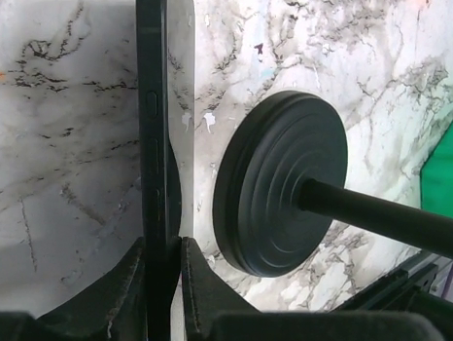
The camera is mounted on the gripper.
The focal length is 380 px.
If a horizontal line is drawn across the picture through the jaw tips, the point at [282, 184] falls above it.
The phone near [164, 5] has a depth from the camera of 0.092 m.
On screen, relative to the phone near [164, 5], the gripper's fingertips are lower.
